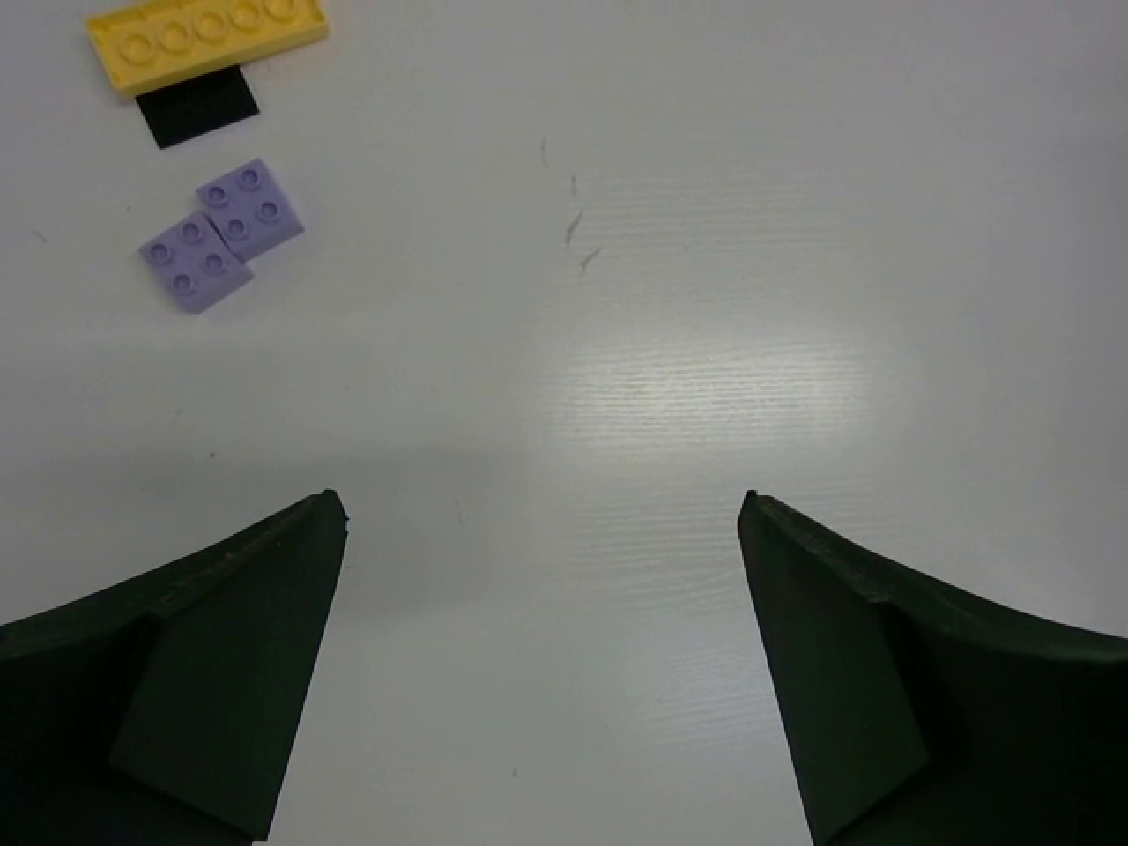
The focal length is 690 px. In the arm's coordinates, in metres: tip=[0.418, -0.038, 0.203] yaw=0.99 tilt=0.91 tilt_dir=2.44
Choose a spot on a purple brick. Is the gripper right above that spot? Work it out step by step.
Purple brick: at (252, 215)
Spot straight below the gripper: (498, 475)
Gap right in the picture ≈ -0.108 m
Gap up in the picture ≈ 0.116 m
Picture right, in the arm's axes = (cos(yaw), sin(yaw)) = (cos(0.99), sin(0.99)) = (0.549, 0.836)
Picture up, in the arm's axes = (-sin(yaw), cos(yaw)) = (-0.836, 0.549)
Move = gap right · picture right + gap up · picture up = -0.108 · (0.549, 0.836) + 0.116 · (-0.836, 0.549) = (-0.156, -0.027) m
Target = tip + move = (0.418, -0.038) + (-0.156, -0.027) = (0.262, -0.065) m
Distance to move = √((-0.156)² + (-0.027)²) = 0.158 m
Lined up (within 0.02 m)? 0.158 ≥ 0.02, so no
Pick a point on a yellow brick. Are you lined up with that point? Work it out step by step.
Yellow brick: at (154, 44)
Spot straight below the gripper: (498, 475)
Gap right in the picture ≈ -0.149 m
Gap up in the picture ≈ 0.189 m
Picture right, in the arm's axes = (cos(yaw), sin(yaw)) = (cos(0.99), sin(0.99)) = (0.549, 0.836)
Picture up, in the arm's axes = (-sin(yaw), cos(yaw)) = (-0.836, 0.549)
Move = gap right · picture right + gap up · picture up = -0.149 · (0.549, 0.836) + 0.189 · (-0.836, 0.549) = (-0.240, -0.021) m
Target = tip + move = (0.418, -0.038) + (-0.240, -0.021) = (0.178, -0.059) m
Distance to move = √((-0.240)² + (-0.021)²) = 0.241 m
Lined up (within 0.02 m)? 0.241 ≥ 0.02, so no
